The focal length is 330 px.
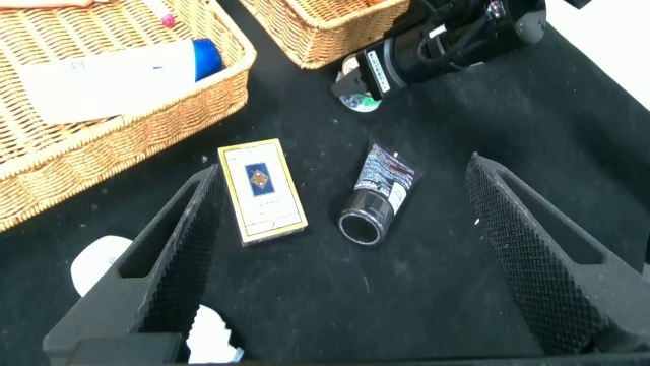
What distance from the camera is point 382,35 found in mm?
471

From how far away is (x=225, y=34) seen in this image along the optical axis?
331mm

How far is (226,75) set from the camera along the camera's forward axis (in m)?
0.30

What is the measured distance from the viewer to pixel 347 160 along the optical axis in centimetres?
36.7

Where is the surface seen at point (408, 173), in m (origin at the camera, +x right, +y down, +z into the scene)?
(0.102, -0.010, 0.370)

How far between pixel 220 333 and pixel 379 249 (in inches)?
6.54

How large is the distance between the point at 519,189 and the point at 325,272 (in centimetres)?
22.7

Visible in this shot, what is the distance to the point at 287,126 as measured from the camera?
1.191ft

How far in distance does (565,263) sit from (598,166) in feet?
1.78

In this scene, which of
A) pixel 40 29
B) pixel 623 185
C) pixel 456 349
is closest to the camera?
pixel 456 349

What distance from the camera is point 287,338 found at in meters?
0.27

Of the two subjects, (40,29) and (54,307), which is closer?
(54,307)

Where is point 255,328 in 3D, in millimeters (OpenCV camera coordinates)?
(-52, 120, 268)

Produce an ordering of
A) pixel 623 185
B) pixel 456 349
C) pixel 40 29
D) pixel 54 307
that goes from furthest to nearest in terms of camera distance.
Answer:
pixel 623 185
pixel 40 29
pixel 456 349
pixel 54 307

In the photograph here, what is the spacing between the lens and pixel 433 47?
28.0 centimetres

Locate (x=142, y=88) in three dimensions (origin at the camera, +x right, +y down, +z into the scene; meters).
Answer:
(-0.163, -0.086, 0.303)

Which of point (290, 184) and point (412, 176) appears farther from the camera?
point (412, 176)

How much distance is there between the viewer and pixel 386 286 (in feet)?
1.03

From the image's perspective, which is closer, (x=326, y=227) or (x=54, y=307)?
(x=54, y=307)

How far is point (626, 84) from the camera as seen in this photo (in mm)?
596

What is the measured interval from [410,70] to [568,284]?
265 millimetres

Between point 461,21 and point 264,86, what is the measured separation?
21.2 centimetres

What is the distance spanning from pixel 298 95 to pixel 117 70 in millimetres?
183
